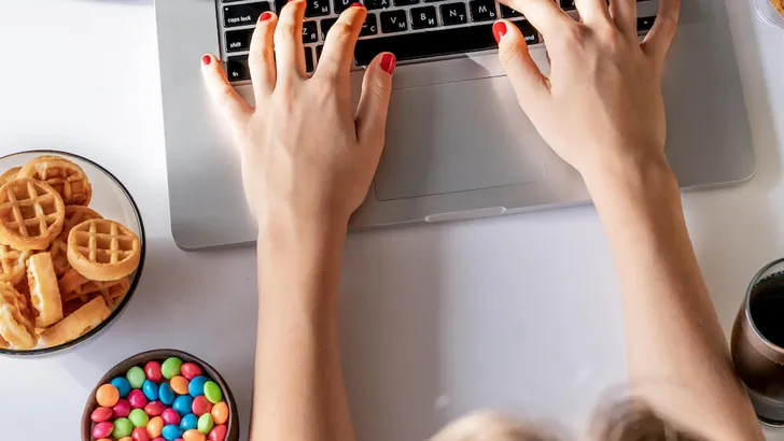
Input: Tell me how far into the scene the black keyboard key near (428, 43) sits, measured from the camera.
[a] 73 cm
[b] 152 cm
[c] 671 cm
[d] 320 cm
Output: [a]
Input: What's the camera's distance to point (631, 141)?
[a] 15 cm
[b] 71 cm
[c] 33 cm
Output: [b]
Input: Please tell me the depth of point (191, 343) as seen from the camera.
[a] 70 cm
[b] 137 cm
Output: [a]
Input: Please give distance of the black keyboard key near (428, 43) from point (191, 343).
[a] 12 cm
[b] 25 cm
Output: [b]
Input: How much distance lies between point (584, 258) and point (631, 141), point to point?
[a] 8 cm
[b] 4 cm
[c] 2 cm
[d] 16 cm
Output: [a]
